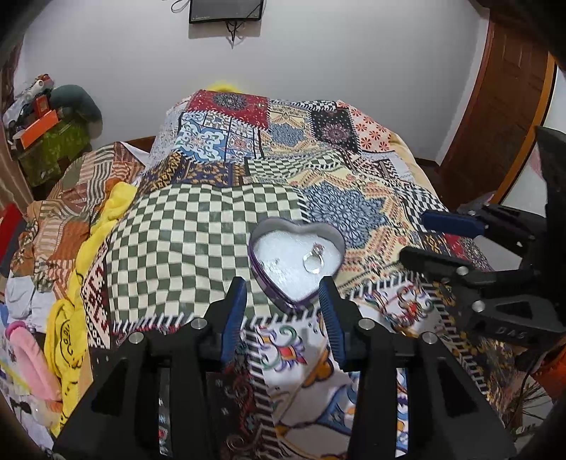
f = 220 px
### How far back from the lens is the patchwork bedspread near (198, 230)?
A) 472 mm
B) 1842 mm
C) 239 mm
D) 932 mm
C)

### Depth order question: does the point at (295, 171) come after the heart-shaped purple tin near (260, 279) going away from the camera?
A) No
B) Yes
B)

### Which of the point at (395, 173) and the point at (252, 85) is at the front, depth-wise?
A) the point at (395, 173)
B) the point at (252, 85)
A)

### Distance from the heart-shaped purple tin near (260, 279) to the patchwork bedspread near (198, 230)?
A) 196 mm
B) 414 mm
C) 44 mm
D) 93 mm
D)

### What's the range from the camera to the point at (312, 197)?
A) 204 mm
B) 298 mm
B)

### If I'm looking through this camera, how far away is the point at (260, 78)?
A) 355 mm
B) 1103 mm
C) 625 mm
D) 201 mm
B)

### What depth does the camera see the point at (230, 128) at?
A) 108 mm
B) 230 mm
C) 488 mm
C)

### Find the distance between the point at (227, 124) and the camera.
A) 256 mm
B) 491 mm
B)

